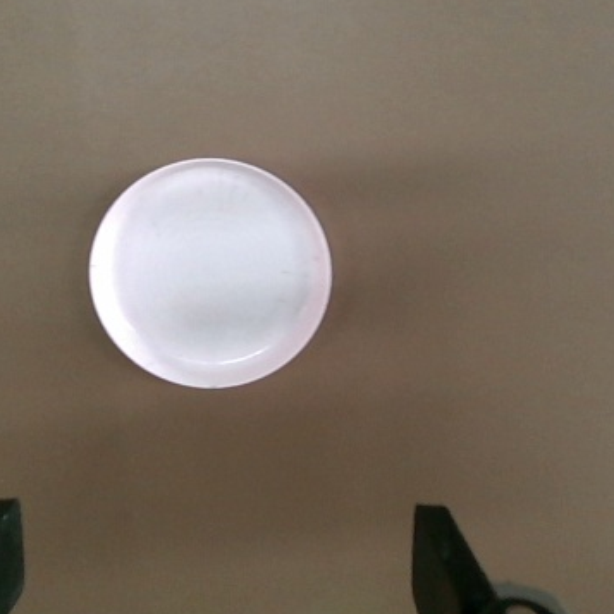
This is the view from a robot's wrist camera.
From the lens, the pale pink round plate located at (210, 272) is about 0.529 m away.
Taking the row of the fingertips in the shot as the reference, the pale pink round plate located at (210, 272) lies above it.
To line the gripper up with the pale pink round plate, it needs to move 0.032 m left.
